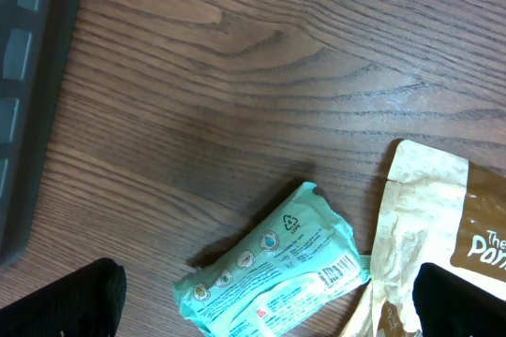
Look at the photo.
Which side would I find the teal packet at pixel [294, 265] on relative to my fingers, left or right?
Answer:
From what I can see, right.
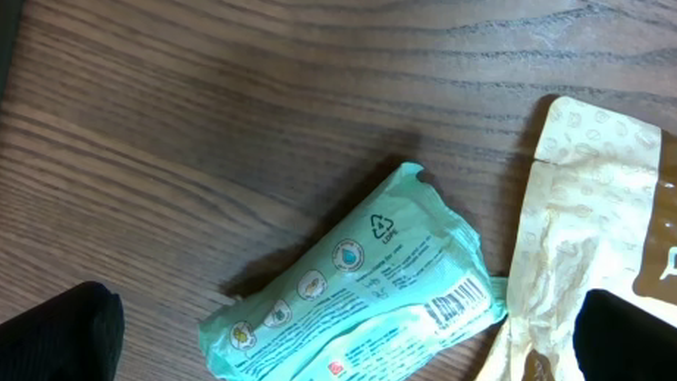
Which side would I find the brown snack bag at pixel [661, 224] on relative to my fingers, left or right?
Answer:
From what I can see, right.
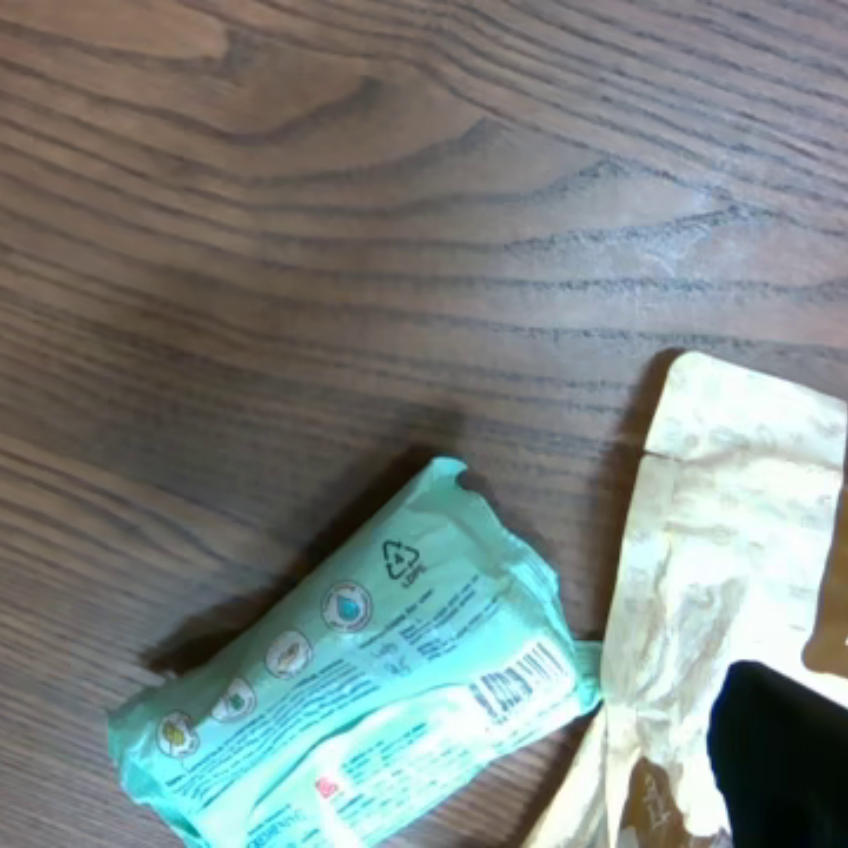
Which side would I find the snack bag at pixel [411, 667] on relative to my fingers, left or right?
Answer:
From what I can see, right.
